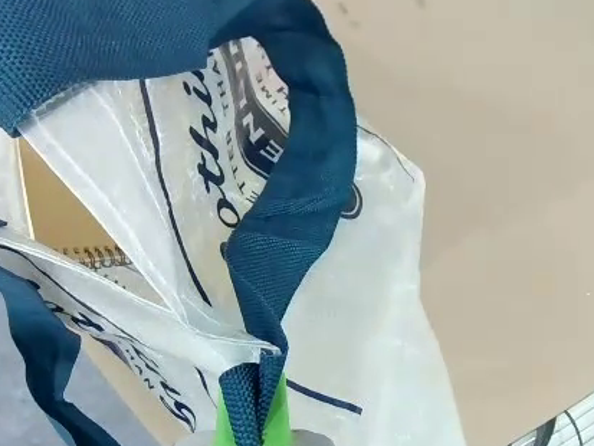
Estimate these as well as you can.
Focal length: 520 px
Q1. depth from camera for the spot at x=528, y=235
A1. Roughly 16.2 inches from the viewpoint.

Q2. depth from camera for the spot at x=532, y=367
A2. Roughly 17.4 inches from the viewpoint.

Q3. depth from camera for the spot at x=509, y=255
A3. Roughly 16.3 inches from the viewpoint.

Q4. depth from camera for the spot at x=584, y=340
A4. Roughly 17.3 inches from the viewpoint.

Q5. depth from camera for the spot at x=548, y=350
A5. Roughly 17.3 inches from the viewpoint.

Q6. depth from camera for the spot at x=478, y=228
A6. Roughly 16.0 inches from the viewpoint.

